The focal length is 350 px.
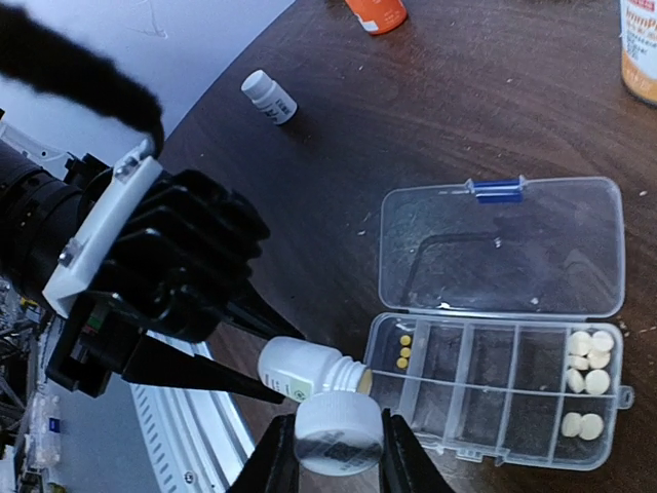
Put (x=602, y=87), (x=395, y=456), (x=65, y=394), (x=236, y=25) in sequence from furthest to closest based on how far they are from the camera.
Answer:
(x=236, y=25)
(x=65, y=394)
(x=602, y=87)
(x=395, y=456)

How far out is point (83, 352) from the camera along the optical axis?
10.3 cm

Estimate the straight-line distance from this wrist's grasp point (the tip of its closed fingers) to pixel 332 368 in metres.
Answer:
0.050

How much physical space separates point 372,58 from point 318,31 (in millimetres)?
163

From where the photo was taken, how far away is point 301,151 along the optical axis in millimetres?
316

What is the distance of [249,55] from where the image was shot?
0.531 meters

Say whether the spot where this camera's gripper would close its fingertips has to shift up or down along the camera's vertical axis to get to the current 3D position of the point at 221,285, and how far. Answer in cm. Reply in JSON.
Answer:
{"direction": "up", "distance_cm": 4.7}

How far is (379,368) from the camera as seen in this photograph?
0.613ft

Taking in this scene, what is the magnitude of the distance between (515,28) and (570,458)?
0.317 meters

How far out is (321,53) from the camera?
1.274ft

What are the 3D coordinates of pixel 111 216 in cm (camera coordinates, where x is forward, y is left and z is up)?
(6.6, 4.9, 0.6)

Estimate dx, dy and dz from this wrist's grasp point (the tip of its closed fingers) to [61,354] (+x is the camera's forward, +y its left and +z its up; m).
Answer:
(0.003, 0.100, 0.014)

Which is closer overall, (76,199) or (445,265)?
(76,199)

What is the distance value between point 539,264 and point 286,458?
154 millimetres

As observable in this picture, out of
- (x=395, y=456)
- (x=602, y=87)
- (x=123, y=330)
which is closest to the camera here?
(x=395, y=456)

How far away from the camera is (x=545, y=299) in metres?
0.152

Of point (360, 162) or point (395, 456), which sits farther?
point (360, 162)

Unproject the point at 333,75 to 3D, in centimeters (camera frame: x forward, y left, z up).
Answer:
(35.0, 0.0, 18.3)

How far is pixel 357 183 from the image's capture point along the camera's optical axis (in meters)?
0.259

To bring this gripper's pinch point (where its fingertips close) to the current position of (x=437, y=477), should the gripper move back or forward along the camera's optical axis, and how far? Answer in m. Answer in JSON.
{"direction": "back", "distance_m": 0.033}

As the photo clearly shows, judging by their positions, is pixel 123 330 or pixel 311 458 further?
pixel 123 330

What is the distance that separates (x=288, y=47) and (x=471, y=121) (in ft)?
1.143

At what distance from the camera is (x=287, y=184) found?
0.306 meters

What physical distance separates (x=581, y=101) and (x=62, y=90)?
0.756 m

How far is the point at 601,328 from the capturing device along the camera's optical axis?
12.7cm

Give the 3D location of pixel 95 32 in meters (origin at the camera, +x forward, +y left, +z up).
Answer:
(0.450, 0.434, 0.386)

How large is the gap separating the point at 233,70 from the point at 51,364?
57.2 centimetres
